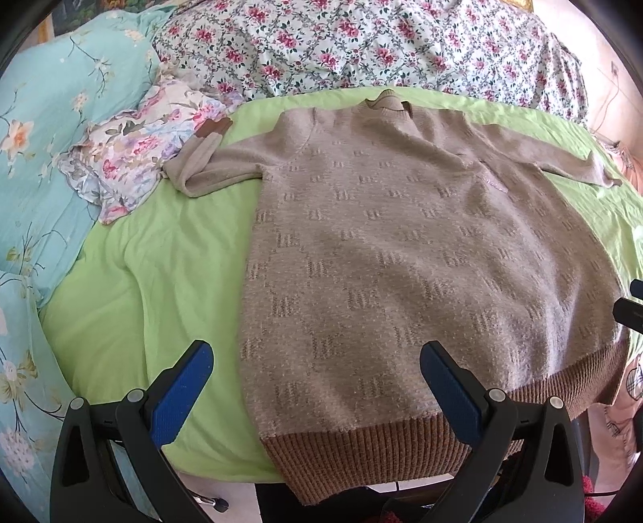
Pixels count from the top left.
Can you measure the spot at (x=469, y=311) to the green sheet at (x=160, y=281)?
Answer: approx. 11.0 inches
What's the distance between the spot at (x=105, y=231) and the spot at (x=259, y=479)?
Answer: approx. 16.4 inches
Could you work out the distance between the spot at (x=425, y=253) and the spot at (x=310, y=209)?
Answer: approx. 4.9 inches
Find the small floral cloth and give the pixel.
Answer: (x=132, y=153)
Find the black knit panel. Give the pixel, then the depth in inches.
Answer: I can't answer that: there isn't a black knit panel in the photo.
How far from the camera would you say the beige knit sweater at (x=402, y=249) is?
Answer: approx. 8.2 inches
